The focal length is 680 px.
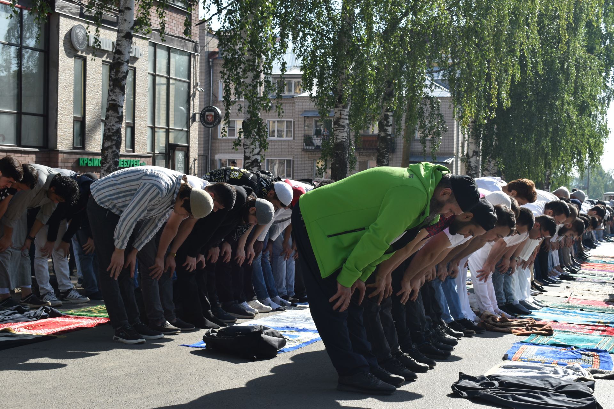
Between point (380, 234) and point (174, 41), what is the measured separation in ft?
66.9

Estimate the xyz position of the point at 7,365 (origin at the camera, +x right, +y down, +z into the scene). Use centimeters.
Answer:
(-244, 131, 552)

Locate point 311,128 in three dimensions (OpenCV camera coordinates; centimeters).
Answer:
(33, -577, 5141)

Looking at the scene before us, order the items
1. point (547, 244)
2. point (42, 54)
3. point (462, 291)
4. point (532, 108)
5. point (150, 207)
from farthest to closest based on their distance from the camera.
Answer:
point (532, 108), point (42, 54), point (547, 244), point (462, 291), point (150, 207)

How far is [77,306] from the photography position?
8.52 m

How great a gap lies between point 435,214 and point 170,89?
20.1 metres

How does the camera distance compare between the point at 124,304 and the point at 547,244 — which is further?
the point at 547,244

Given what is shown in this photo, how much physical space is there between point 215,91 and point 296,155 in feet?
26.5

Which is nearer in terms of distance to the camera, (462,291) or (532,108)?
(462,291)

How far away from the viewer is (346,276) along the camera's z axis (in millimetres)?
5133

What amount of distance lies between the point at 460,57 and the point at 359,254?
595 inches

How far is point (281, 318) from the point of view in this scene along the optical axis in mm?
8352

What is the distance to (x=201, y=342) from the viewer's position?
22.3 feet

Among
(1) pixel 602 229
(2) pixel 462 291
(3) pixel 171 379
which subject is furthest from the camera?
(1) pixel 602 229

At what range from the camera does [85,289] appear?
9.34 meters

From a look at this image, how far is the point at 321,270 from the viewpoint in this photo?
5270 mm

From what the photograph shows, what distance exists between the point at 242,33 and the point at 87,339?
25.0 feet

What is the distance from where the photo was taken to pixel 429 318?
706cm

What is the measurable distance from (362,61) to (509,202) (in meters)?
7.79

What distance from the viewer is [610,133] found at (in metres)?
30.9

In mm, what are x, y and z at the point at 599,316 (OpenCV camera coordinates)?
(4255, 1633, 9852)

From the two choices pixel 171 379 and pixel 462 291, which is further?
pixel 462 291

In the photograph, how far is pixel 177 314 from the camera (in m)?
7.70
